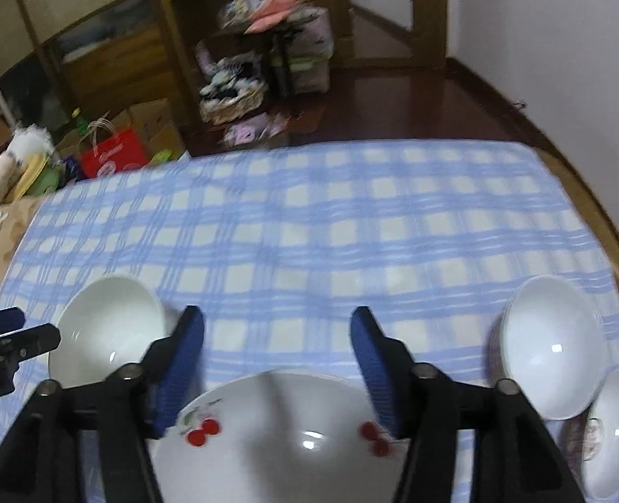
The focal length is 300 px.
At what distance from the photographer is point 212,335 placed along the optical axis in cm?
24.6

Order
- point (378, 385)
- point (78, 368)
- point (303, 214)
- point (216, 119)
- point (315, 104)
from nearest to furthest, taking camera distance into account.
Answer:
point (378, 385) < point (78, 368) < point (303, 214) < point (216, 119) < point (315, 104)

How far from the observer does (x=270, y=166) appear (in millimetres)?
373

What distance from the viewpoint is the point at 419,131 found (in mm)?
1198

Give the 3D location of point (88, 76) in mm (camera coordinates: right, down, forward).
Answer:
(-1058, -853, 991)

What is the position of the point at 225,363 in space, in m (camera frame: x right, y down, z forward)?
(-0.067, 0.093, 0.229)

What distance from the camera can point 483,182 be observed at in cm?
31.7

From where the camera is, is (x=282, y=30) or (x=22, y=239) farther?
(x=282, y=30)

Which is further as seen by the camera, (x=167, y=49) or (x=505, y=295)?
(x=167, y=49)

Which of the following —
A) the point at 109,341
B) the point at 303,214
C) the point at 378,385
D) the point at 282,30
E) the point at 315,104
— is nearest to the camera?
the point at 378,385

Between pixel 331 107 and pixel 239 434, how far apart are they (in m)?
1.438

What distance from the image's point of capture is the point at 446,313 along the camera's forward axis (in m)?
0.233

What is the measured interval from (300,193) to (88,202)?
35.2 centimetres

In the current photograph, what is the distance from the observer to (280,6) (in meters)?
0.784

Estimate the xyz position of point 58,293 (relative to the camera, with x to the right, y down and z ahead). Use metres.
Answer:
(-0.324, 0.061, 0.292)

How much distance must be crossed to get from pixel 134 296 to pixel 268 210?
16.8 cm

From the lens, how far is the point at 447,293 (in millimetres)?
244

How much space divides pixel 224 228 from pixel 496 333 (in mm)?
287

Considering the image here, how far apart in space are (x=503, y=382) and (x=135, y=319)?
29.0 centimetres

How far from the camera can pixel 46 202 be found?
40.4 centimetres

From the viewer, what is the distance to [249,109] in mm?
1134

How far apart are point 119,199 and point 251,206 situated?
224mm

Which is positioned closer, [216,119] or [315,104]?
[216,119]
